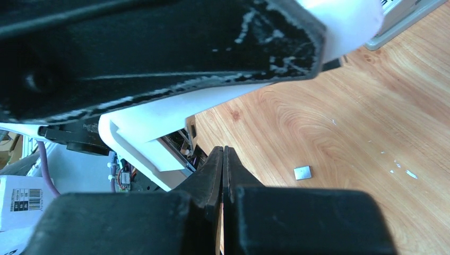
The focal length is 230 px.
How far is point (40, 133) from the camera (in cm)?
27.9
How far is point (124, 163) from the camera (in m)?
0.430
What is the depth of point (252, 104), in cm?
30.7
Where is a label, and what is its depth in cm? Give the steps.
Pixel: (27, 201)
Edge pixels: (26, 189), (26, 210)
Size in the image = 210 − 189 = 21 px
True size ≈ 4.8 cm
Distance = focal length × true size / size in the image = 230 × 4.8 / 21 = 52.6 cm
